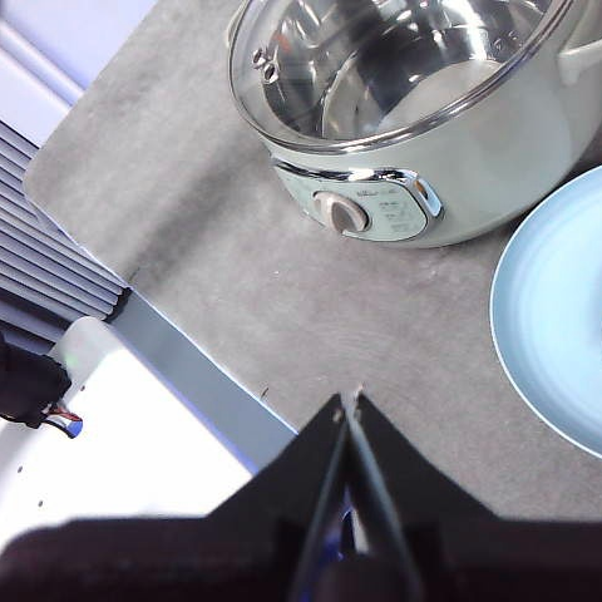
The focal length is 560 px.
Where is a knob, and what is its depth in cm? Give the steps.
Location: (343, 213)
Opposite edges: (315, 201), (365, 226)
Size in the image = √((365 - 315)² + (226 - 201)²) = 56 px
Real size ≈ 3.8 cm
Depth = focal length · real size / size in the image = 560 · 3.8 / 56 = 38.0 cm
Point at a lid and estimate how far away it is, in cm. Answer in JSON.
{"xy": [331, 75], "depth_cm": 46.6}
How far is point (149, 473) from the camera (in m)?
0.470
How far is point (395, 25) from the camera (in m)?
0.468
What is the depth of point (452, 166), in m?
0.327
